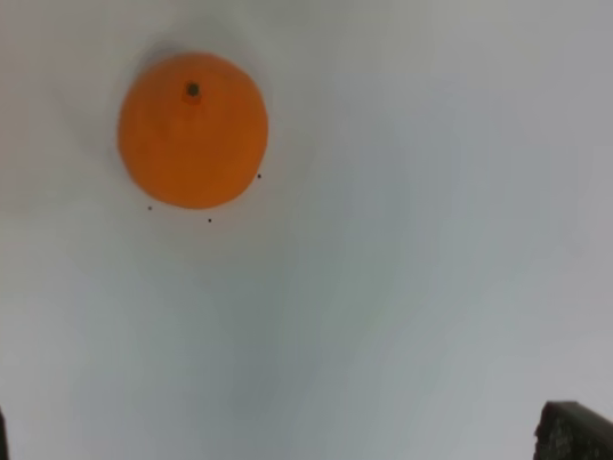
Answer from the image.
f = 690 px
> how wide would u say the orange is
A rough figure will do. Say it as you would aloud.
three inches
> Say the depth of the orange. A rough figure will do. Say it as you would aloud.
thirteen inches
